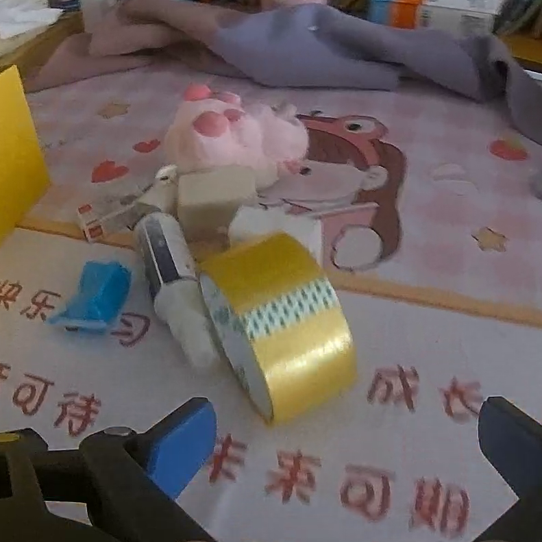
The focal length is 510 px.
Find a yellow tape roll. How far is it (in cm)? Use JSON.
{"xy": [275, 311], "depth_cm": 20.7}
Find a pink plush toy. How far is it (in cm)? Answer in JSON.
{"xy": [214, 131], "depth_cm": 31.9}
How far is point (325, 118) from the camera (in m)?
0.474
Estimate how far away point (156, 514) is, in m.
0.063
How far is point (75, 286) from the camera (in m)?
0.312
